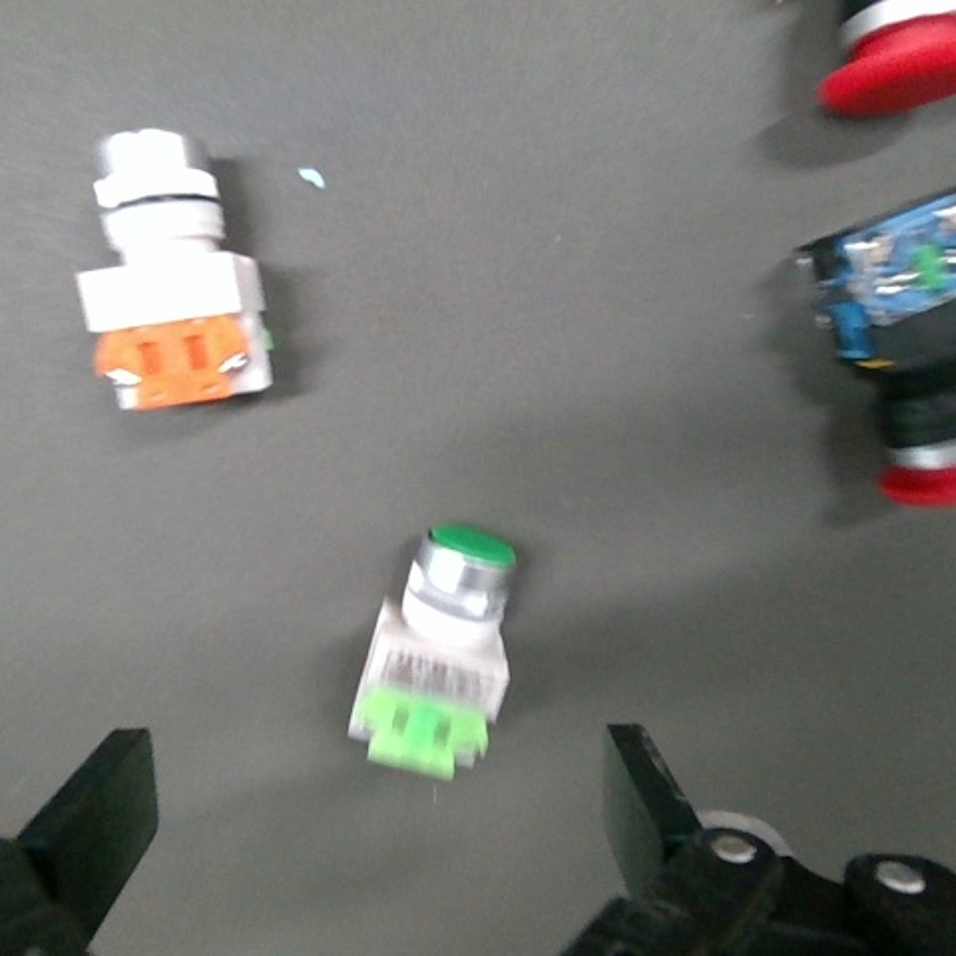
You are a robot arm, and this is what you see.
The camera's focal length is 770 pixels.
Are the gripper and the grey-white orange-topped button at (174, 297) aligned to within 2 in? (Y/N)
N
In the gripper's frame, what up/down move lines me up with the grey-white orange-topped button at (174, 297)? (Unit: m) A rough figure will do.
0.11 m up
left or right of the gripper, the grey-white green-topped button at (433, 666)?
Right
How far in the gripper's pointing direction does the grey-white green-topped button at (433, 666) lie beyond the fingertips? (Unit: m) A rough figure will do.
0.04 m
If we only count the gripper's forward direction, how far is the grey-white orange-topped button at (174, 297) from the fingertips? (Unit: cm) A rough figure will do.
3 cm
